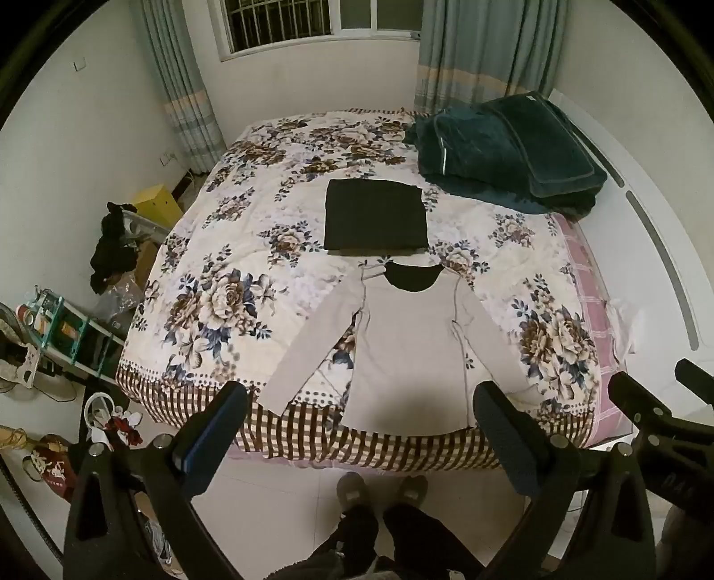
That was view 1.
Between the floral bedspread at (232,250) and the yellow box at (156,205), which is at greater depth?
the yellow box
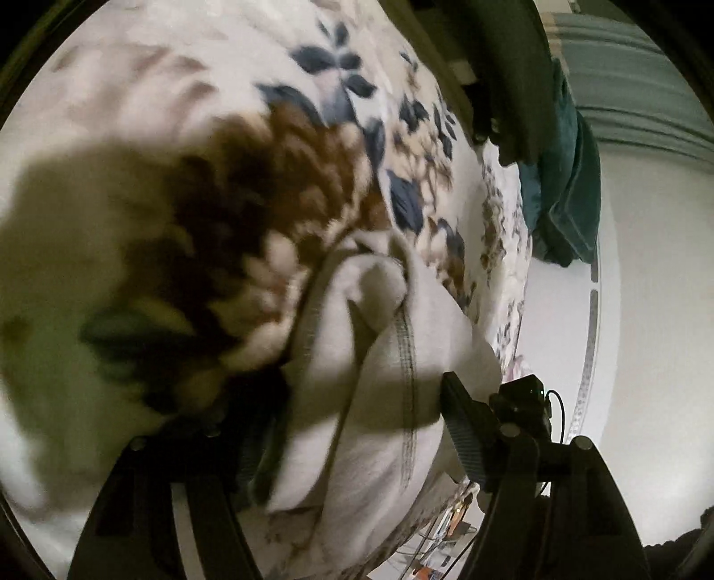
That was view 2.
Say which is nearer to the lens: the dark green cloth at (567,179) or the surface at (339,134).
the surface at (339,134)
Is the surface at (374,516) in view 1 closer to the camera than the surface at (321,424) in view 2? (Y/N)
N
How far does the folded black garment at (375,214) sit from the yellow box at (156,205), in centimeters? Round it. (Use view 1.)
about 152 centimetres
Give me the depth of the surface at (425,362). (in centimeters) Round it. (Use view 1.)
about 68 centimetres
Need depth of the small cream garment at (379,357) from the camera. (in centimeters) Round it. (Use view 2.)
about 12 centimetres
